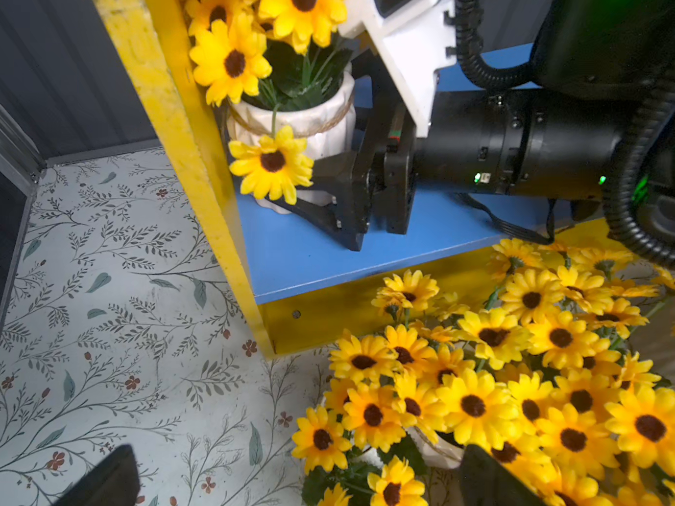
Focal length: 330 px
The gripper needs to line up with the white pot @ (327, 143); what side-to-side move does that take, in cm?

1.9 centimetres to the right

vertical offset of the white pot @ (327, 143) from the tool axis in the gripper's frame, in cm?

6.4 centimetres up

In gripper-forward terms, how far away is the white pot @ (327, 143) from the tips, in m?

0.151 metres

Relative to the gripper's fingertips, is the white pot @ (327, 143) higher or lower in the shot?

higher

